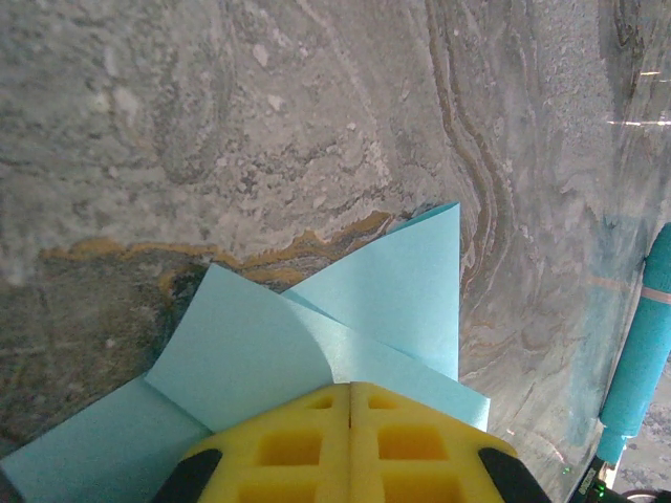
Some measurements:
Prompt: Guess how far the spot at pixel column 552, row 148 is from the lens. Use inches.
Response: 5.9

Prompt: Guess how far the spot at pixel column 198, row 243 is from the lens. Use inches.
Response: 2.4

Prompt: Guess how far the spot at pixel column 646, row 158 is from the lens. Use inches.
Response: 11.0

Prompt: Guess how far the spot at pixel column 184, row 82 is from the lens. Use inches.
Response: 2.1

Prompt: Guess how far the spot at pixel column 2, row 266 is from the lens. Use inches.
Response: 1.8

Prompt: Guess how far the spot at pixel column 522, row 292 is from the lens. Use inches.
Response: 6.5

